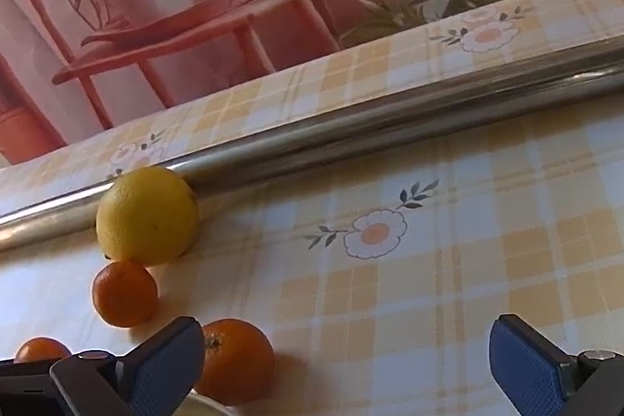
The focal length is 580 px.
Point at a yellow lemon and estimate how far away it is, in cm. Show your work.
Pixel: (146, 215)
Endpoints: (147, 168), (147, 265)
Size in pixels = 265 - 168 = 97 px
True size ~ 5.3 cm
Depth = focal length * true size / size in pixels = 580 * 5.3 / 97 = 31.7 cm
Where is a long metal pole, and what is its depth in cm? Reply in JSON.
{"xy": [487, 96], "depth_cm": 27.9}
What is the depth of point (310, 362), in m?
0.235
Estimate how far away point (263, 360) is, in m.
0.224
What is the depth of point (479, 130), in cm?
29.4
